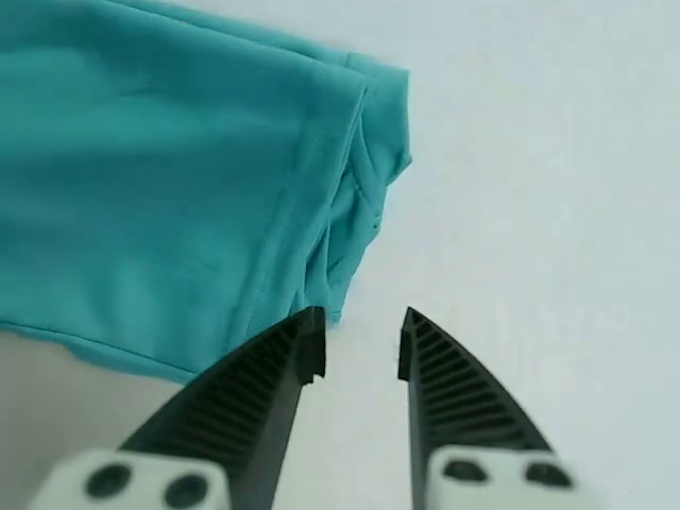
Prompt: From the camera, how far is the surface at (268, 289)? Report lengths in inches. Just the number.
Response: 8.3

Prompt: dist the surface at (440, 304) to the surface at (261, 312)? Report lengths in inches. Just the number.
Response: 3.1

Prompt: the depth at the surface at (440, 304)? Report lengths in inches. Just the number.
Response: 8.5

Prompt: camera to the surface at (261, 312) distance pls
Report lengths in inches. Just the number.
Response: 8.4

